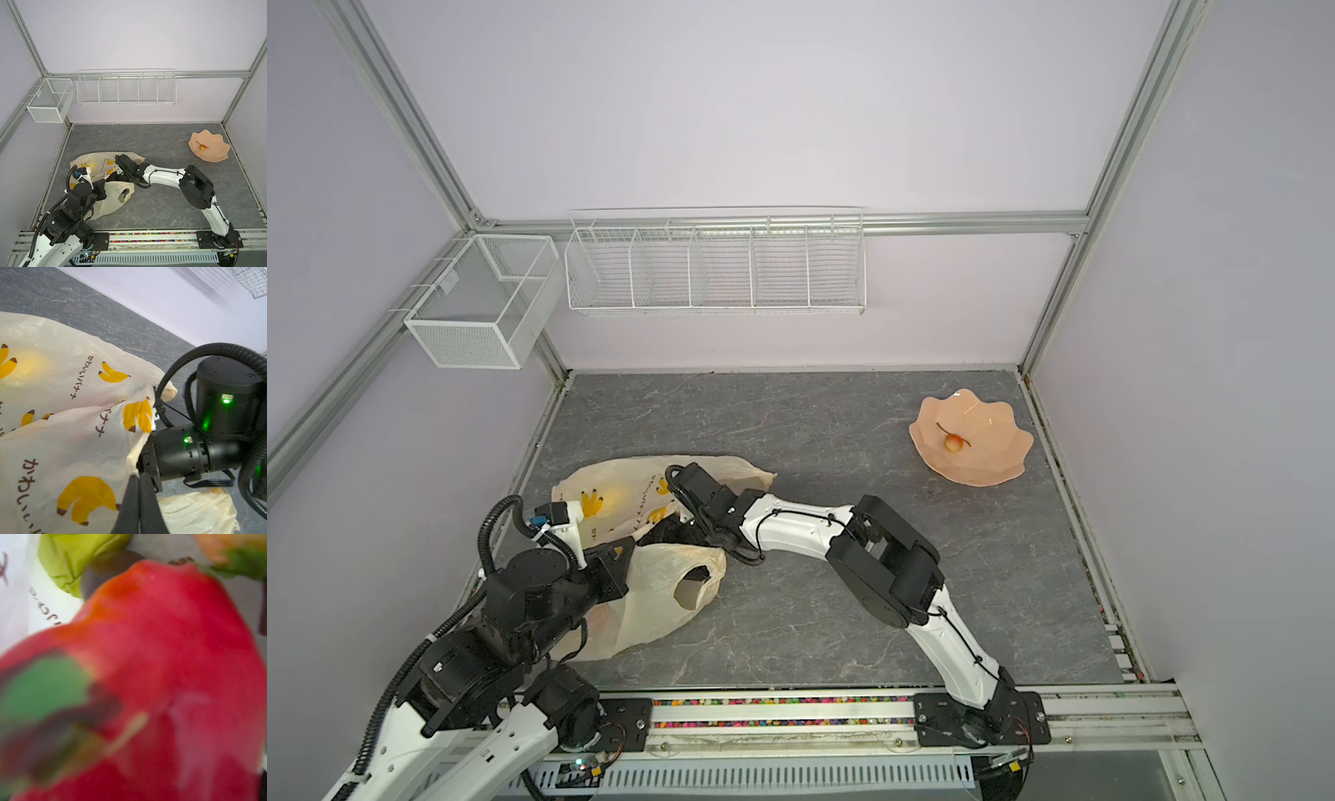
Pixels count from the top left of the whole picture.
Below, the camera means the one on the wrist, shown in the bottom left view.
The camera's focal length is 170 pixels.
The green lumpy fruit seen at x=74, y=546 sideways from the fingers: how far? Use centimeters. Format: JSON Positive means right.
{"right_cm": -4.5}
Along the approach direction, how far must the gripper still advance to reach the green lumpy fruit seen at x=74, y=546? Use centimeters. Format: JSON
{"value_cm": 8.6}
